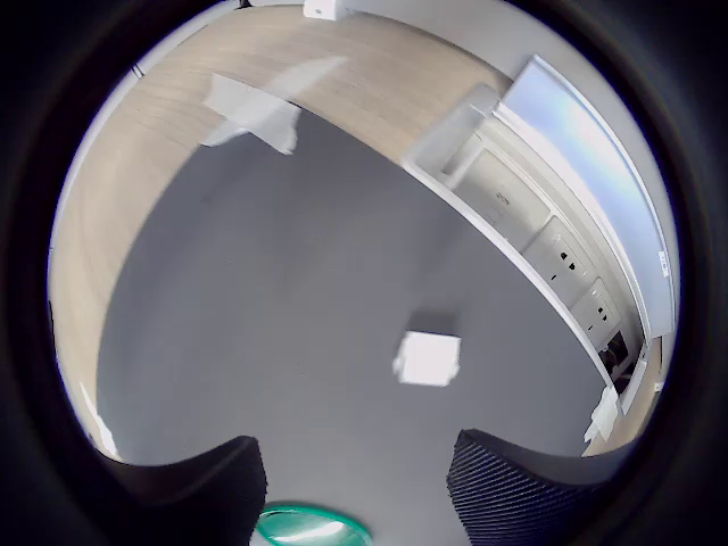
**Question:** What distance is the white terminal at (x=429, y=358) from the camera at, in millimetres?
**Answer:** The white terminal at (x=429, y=358) is at a depth of 146 millimetres.

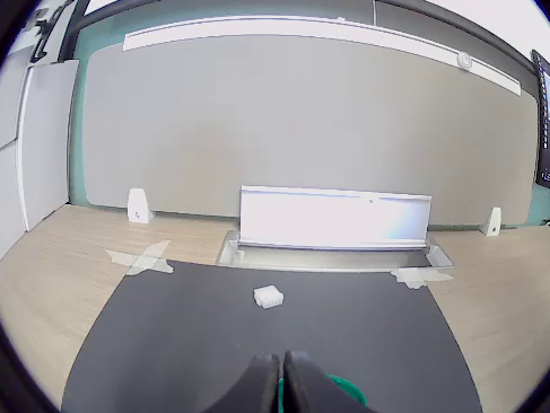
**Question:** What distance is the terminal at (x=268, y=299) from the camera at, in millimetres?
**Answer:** The terminal at (x=268, y=299) is at a depth of 339 millimetres.

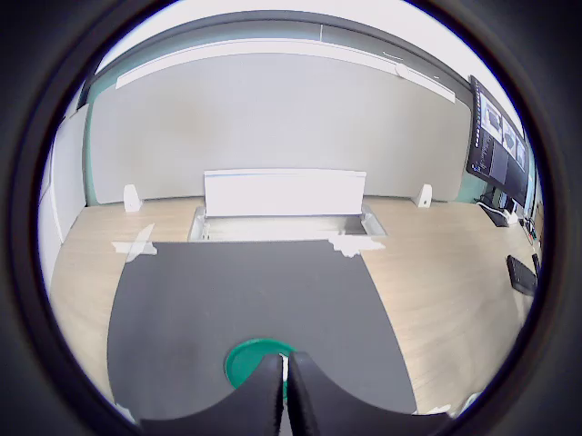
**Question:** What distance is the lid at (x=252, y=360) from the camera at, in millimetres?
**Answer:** The lid at (x=252, y=360) is at a depth of 240 millimetres.

